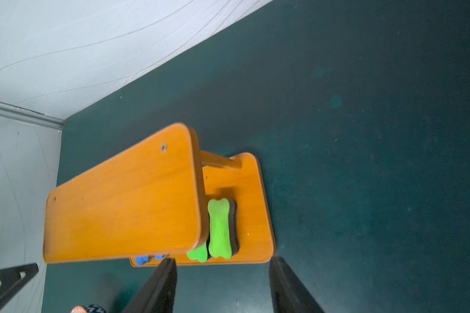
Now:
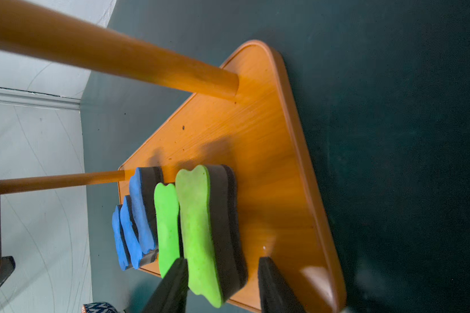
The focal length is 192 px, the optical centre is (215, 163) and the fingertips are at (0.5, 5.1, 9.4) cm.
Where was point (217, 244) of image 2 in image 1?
[230, 233]
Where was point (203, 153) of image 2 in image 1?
[218, 192]
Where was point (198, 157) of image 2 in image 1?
[215, 193]
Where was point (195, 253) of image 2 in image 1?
[217, 237]
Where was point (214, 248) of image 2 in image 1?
[229, 234]
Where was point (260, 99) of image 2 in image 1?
[248, 176]
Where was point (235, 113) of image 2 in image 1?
[235, 179]
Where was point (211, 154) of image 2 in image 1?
[223, 193]
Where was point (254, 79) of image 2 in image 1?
[248, 167]
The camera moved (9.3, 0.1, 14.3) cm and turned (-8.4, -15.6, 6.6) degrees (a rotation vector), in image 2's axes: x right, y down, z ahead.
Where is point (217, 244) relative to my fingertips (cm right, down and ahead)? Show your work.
Match in image 1: (230, 233)
Lens distortion: small
With the camera's turn undone = (230, 233) rotated by (8.4, 15.6, -6.6) degrees = (290, 201)
Parallax in x = 290 - 217 = 73 px
Pixels from centre = 290 - 215 = 75 px
Depth = (focal length * move right - pixels from centre * move ahead) / parallax = (192 * 9.3 - 75 * 14.3) / 73 = (1785.6 - 1072.5) / 73 = 713.1 / 73 = 9.8 cm
Right of the camera: about 0.1 cm
Down from the camera: about 3.9 cm
From the fingertips = (right, down, depth) - fingertips = (0.1, 3.9, 9.8) - (0.5, 5.1, 9.4) = (-0.4, -1.2, 0.4) cm
Between the fingers? maybe
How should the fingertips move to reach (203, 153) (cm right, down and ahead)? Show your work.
Match in image 1: (218, 192)
Lens distortion: small
With the camera's turn undone = (218, 192) rotated by (8.4, 15.6, -6.6) degrees = (273, 161)
Parallax in x = 273 - 203 = 70 px
Pixels from centre = 273 - 215 = 58 px
Depth = (focal length * move right - pixels from centre * move ahead) / parallax = (192 * 9.3 - 58 * 14.3) / 70 = (1785.6 - 829.4) / 70 = 956.2 / 70 = 13.7 cm
Right of the camera = (x - centre x) * depth / focal length = (203 - 215) * 13.7 / 192 = -0.9 cm
Down from the camera = (y - centre y) * depth / focal length = (153 - 163) * 13.7 / 192 = -0.7 cm
From the fingertips = (right, down, depth) - fingertips = (-0.9, -0.7, 13.7) - (0.5, 5.1, 9.4) = (-1.4, -5.8, 4.3) cm
Between the fingers? no
